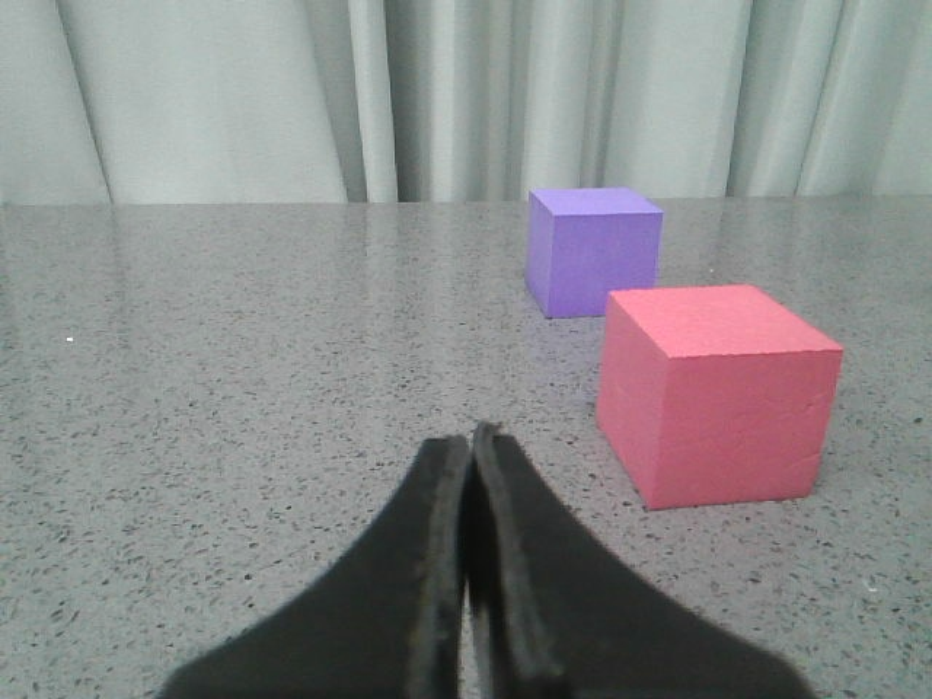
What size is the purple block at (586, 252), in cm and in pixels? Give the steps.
True size ≈ 7.7 cm
Endpoints: (527, 252), (657, 252)
Size in the image = 657 - 527 = 130 px
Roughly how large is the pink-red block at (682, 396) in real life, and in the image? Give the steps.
True size ≈ 8.6 cm
Endpoints: (598, 400), (834, 391)
Size in the image = sqrt((834 - 598)^2 + (400 - 391)^2) = 236 px
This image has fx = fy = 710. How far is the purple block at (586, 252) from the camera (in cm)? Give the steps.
Distance = focal length * true size / size in the image = 710 * 7.7 / 130 = 42.1 cm
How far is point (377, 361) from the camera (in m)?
0.347
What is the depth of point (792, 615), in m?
0.205
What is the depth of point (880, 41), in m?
0.639
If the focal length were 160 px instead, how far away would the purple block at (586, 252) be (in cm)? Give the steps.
Distance = focal length * true size / size in the image = 160 * 7.7 / 130 = 9.5 cm
